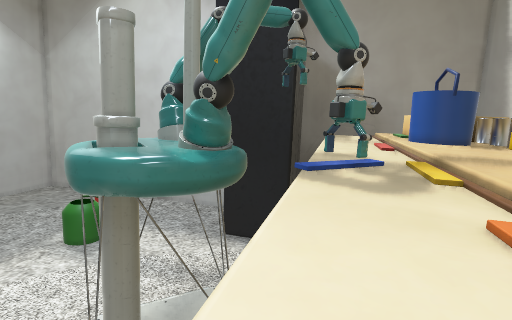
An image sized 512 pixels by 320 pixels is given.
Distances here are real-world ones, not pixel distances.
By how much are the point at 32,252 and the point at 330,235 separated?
234.3 centimetres

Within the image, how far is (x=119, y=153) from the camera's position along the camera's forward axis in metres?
0.713

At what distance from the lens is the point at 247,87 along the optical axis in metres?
2.179

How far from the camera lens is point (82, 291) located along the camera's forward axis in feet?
5.174

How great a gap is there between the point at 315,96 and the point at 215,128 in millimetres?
2090

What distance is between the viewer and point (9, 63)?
10.167 ft

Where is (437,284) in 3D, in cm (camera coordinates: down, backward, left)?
(9.2, -22.1, -13.5)

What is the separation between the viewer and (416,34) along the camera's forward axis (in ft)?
7.989

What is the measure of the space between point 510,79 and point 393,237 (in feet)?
7.602

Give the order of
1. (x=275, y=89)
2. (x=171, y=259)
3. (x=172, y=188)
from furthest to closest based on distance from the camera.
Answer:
1. (x=275, y=89)
2. (x=171, y=259)
3. (x=172, y=188)

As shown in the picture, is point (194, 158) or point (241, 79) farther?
point (241, 79)

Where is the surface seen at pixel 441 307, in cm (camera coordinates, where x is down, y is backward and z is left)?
(9.6, -19.4, -12.0)

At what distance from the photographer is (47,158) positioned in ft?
11.782

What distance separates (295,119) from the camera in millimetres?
2224

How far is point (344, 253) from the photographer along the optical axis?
0.872ft

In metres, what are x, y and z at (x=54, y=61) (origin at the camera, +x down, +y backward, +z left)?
(-1.133, -3.431, 2.317)

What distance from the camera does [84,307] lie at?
4.761 feet

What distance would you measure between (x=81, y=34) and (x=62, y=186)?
5.900 feet

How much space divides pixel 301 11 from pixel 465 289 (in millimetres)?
1029

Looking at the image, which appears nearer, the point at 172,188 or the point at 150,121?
the point at 172,188

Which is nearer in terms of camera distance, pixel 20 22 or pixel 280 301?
pixel 280 301

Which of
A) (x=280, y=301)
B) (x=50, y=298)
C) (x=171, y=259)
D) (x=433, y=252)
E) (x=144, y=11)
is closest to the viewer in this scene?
(x=280, y=301)

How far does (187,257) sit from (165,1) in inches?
97.57
